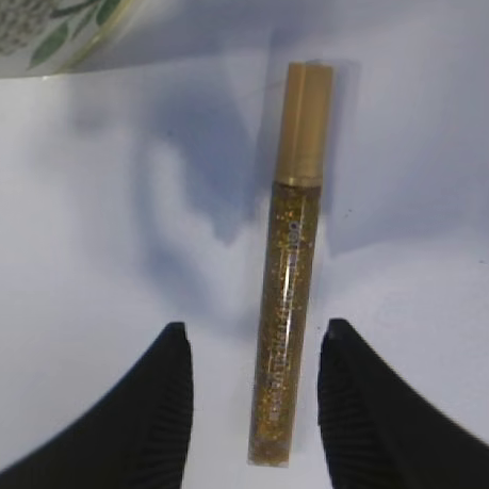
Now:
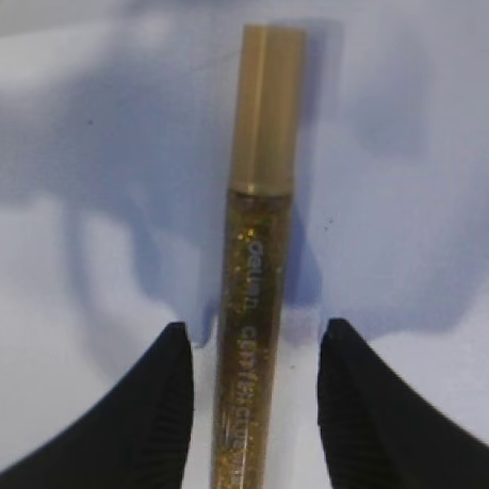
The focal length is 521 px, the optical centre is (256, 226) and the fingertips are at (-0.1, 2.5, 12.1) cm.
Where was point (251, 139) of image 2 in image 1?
[293, 144]
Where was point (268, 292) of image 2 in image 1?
[302, 260]
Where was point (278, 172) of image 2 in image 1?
[312, 168]
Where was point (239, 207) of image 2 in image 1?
[282, 195]
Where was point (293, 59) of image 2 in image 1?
[324, 87]
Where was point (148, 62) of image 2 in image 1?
[216, 87]
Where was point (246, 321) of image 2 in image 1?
[285, 284]
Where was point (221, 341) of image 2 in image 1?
[264, 298]
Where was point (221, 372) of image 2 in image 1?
[262, 326]
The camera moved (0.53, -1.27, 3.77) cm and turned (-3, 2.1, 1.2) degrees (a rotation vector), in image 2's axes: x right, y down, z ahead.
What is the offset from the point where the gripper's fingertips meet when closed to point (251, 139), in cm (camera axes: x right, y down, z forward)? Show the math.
Match in image 1: (293, 144)
Lens distortion: small
Without the rotation = (293, 144) rotated by (3, -2.1, -1.2) degrees = (272, 115)
Disparity in y = 115 - 139 = -24 px
Pixels from centre = 115 - 226 = -111 px
Depth = (focal length · move down - pixels from centre · move ahead) / disparity = (521 · (-1.27) - (-111) · 3.77) / (-24) = (-661.67 - (-418.47)) / (-24) = -243.2 / (-24) = 10.1 cm
Right of the camera = (x - centre x) · depth / focal length = (251 - 256) · 10.1 / 521 = -0.1 cm
Down from the camera = (y - centre y) · depth / focal length = (139 - 226) · 10.1 / 521 = -1.7 cm
From the fingertips = (right, down, depth) - fingertips = (-0.1, -1.7, 10.1) - (-0.1, 2.5, 12.1) = (0.0, -4.2, -2.0) cm
Would closing now pinch that exact spot? no
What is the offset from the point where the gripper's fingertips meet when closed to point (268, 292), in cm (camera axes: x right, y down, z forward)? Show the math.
Match in image 1: (302, 260)
Lens distortion: small
Without the rotation = (302, 260) rotated by (3, -2.1, -1.2) degrees = (283, 232)
Disparity in y = 232 - 292 = -60 px
Pixels from centre = 232 - 226 = 6 px
Depth = (focal length · move down - pixels from centre · move ahead) / disparity = (521 · (-1.27) - 6 · 3.77) / (-60) = (-661.67 - 22.62) / (-60) = -684.29 / (-60) = 11.4 cm
Right of the camera = (x - centre x) · depth / focal length = (268 - 256) · 11.4 / 521 = 0.3 cm
Down from the camera = (y - centre y) · depth / focal length = (292 - 226) · 11.4 / 521 = 1.4 cm
From the fingertips = (right, down, depth) - fingertips = (0.3, 1.4, 11.4) - (-0.1, 2.5, 12.1) = (0.4, -1.1, -0.7) cm
Would closing now pinch that exact spot? maybe
